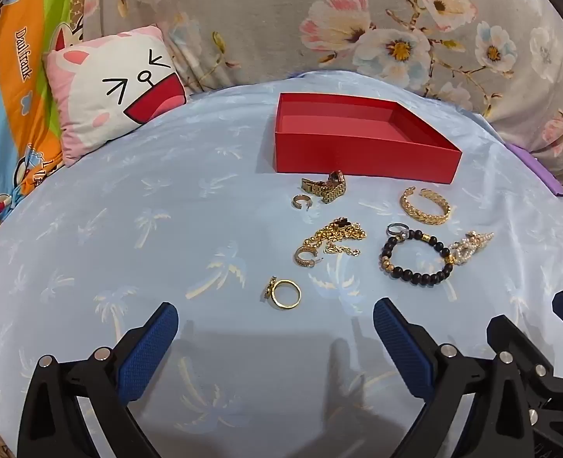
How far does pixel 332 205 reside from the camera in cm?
22.7

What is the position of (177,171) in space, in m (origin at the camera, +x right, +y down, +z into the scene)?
(-0.136, -0.076, 0.286)

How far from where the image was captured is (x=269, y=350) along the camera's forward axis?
0.417 feet

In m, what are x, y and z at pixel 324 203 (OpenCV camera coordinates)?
(0.042, -0.025, 0.229)

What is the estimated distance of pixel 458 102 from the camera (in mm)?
493

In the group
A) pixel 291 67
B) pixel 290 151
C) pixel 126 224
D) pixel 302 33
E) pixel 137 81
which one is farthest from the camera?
pixel 291 67

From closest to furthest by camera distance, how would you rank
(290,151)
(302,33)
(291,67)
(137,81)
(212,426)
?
(212,426) → (290,151) → (137,81) → (302,33) → (291,67)

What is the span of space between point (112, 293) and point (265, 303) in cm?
12.3

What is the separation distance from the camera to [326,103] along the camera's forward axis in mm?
423

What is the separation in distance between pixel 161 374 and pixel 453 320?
19.9 cm

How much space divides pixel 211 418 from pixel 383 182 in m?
0.276

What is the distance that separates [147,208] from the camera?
228 millimetres

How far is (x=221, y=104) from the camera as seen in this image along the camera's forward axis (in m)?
0.482

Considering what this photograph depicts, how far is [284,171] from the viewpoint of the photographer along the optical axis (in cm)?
27.3

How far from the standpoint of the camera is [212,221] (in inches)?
8.32

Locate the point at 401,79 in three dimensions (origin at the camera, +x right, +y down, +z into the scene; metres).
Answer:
(0.333, -0.413, 0.504)

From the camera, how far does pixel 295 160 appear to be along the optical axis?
263 millimetres

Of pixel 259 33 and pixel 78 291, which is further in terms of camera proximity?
pixel 259 33

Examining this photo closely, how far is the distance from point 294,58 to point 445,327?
65.8 cm

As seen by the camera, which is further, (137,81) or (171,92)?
(171,92)

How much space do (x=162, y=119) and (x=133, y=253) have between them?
1.373ft

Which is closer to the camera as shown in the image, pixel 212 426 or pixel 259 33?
pixel 212 426

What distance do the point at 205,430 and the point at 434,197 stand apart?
0.979 ft
